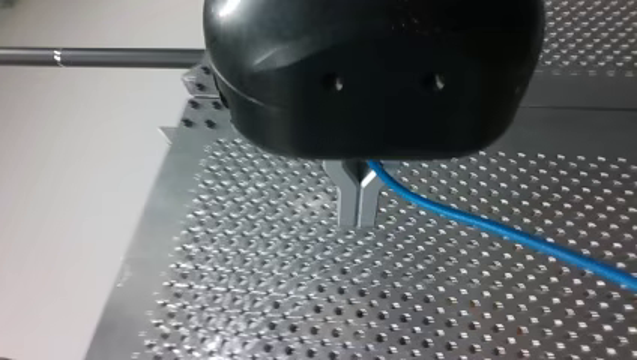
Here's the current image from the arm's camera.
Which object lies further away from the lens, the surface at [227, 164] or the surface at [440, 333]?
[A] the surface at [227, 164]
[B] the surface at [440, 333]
A

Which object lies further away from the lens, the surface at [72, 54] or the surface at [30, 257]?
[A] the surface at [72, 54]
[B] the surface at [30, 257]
A

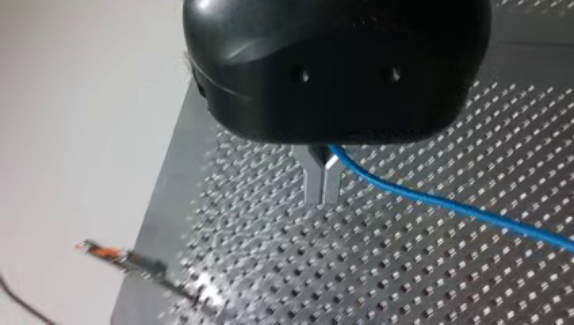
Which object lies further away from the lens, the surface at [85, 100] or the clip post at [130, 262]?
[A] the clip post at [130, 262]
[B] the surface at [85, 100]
B

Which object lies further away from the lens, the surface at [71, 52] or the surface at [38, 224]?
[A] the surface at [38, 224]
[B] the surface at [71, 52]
B

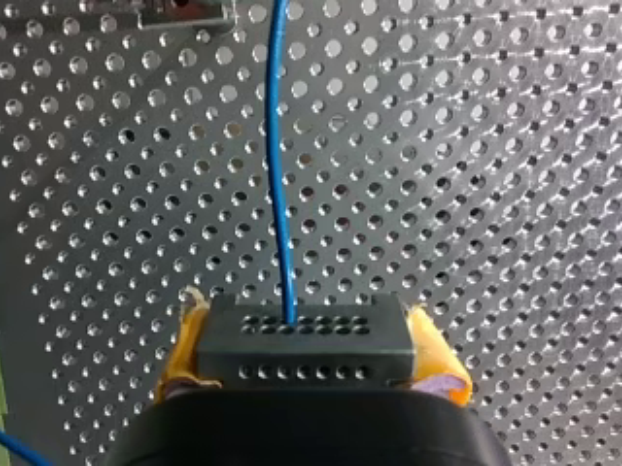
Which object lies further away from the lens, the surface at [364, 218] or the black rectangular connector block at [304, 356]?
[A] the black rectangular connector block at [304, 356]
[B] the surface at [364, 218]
B

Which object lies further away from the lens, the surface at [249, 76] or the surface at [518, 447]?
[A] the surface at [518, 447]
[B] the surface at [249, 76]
A

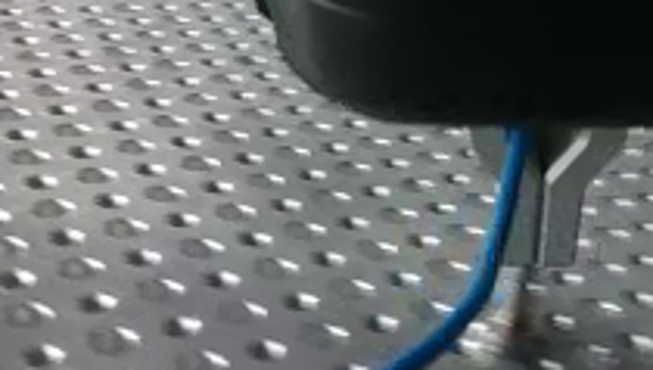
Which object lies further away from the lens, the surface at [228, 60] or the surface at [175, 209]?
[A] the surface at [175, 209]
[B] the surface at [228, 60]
B

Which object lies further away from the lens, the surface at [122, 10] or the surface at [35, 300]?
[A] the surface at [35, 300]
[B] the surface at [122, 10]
B

